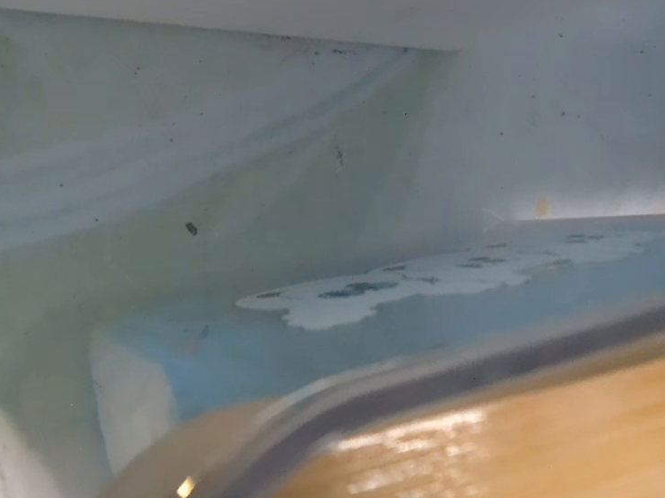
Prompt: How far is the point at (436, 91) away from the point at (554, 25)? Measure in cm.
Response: About 5.4 cm.

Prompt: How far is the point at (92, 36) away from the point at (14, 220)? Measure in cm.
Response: About 4.4 cm.

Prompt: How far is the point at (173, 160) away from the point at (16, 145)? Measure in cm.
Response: About 3.7 cm.

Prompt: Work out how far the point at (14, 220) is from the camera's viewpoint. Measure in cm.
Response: Somewhere near 12.7 cm.

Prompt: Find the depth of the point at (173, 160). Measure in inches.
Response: Depth: 5.9 in.

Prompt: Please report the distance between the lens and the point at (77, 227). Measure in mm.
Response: It's 135 mm away.

